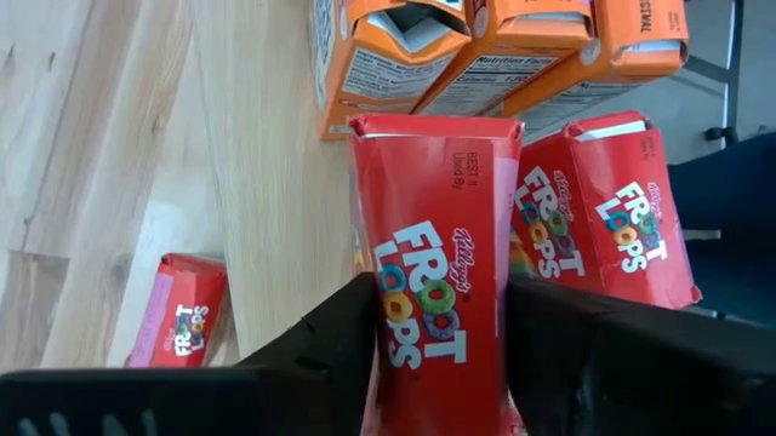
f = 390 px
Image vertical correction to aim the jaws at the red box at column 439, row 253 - up
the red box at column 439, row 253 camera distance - 3.3 inches
